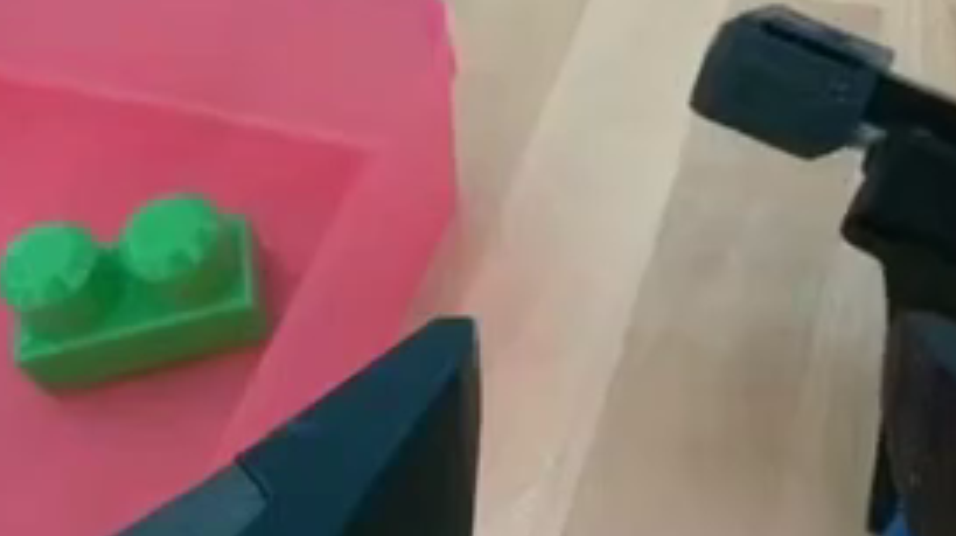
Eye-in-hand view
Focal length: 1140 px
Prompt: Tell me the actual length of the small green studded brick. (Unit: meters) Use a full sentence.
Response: The longest side of the small green studded brick is approximately 0.060 m.

